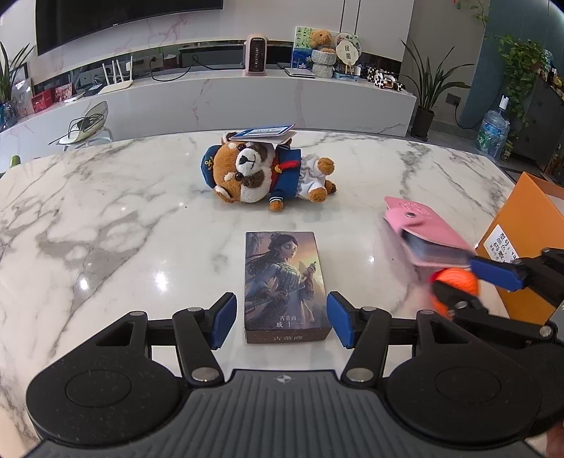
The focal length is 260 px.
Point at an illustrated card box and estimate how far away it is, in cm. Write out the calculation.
Location: (284, 290)
Edges: (244, 288), (323, 285)
Size in pixels = sqrt((323 - 244)^2 + (288 - 285)^2) = 79 px
True size ≈ 5.4 cm
Distance from the camera = focal length * true size / size in pixels = 260 * 5.4 / 79 = 17.8 cm
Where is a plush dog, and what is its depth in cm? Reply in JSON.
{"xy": [239, 171], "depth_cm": 23.4}
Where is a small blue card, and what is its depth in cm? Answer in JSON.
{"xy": [271, 131], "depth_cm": 23.9}
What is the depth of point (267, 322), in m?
0.156
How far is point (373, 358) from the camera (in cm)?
6.8
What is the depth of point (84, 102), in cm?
97.3
